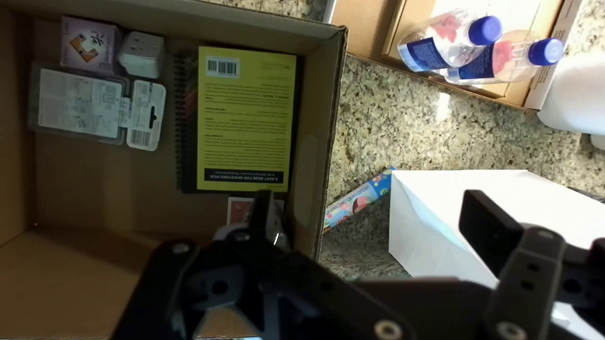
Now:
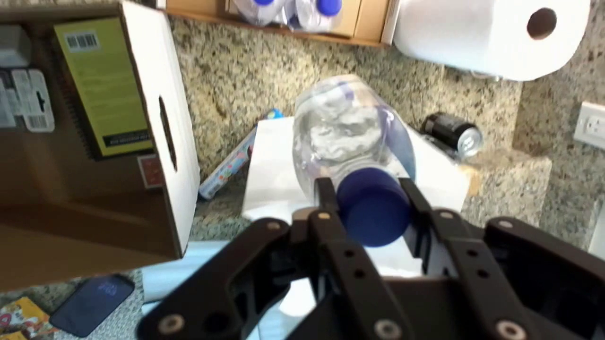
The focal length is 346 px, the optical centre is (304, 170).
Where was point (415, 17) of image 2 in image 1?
[579, 84]
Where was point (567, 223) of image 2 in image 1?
out of view
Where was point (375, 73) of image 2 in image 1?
[511, 138]
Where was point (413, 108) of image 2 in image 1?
hidden
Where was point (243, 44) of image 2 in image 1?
[388, 89]
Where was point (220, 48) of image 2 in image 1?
[364, 90]
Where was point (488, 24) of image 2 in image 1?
out of view
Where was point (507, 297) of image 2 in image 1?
on the gripper
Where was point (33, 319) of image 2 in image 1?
out of view
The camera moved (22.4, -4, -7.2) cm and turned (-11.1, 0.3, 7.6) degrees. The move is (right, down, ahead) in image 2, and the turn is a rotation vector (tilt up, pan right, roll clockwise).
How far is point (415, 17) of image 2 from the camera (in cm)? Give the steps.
Same point in image 1: (579, 84)
Lens distortion: small
Corrected for the turn = (579, 84) rotated by (11.1, -0.3, -7.6) degrees = (579, -31)
Disparity in x = 579 - 415 = 164 px
Pixels from centre = 579 - 304 = 275 px
Depth = (focal length × move right - pixels from centre × move ahead) / disparity = (346 × 22.4 - 275 × (-7.2)) / 164 = (7750.4 - (-1980)) / 164 = 9730.4 / 164 = 59.3 cm
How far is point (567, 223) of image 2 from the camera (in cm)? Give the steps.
Same point in image 1: out of view, so can't triangulate
Depth ≈ 76.8 cm
